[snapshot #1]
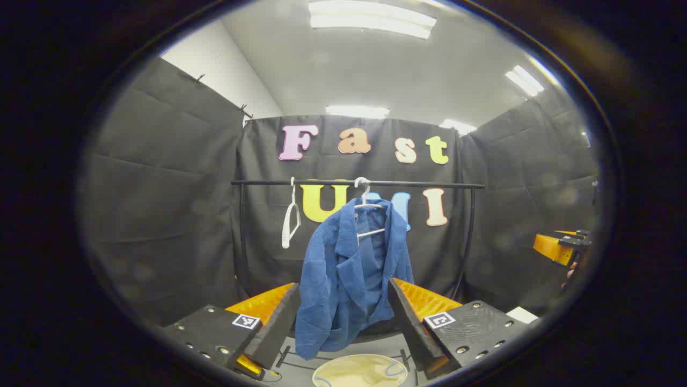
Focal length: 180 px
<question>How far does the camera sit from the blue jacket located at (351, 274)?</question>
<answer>46 cm.</answer>
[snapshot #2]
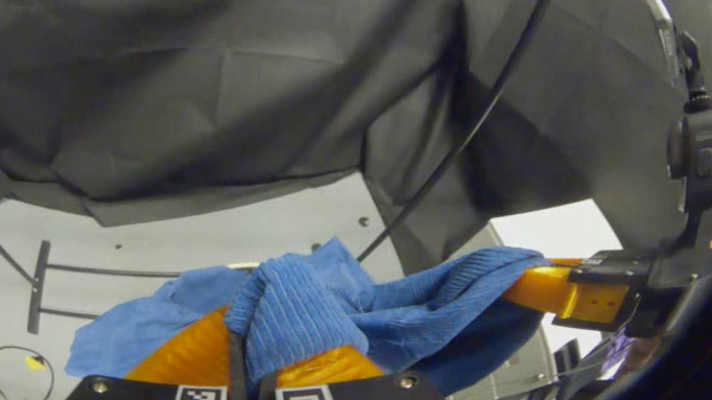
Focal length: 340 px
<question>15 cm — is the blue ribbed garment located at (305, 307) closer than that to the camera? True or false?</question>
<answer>True.</answer>
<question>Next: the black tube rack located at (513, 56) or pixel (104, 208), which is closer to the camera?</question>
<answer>The black tube rack located at (513, 56).</answer>
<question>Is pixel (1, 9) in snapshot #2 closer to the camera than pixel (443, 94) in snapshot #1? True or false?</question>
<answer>True.</answer>
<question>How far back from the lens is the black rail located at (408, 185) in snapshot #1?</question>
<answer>60 cm.</answer>
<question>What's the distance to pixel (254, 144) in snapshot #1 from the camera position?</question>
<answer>124 cm.</answer>
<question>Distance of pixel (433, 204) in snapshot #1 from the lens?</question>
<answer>123 cm.</answer>
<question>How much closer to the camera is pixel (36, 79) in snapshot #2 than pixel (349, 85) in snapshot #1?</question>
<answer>164 cm.</answer>
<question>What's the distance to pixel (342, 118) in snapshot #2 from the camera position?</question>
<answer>109 cm.</answer>
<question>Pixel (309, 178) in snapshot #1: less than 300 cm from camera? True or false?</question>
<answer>True.</answer>
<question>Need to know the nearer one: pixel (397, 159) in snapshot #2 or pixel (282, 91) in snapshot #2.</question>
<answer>Pixel (282, 91) in snapshot #2.</answer>
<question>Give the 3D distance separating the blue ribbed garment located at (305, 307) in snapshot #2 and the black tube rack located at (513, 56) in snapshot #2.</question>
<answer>52 cm.</answer>
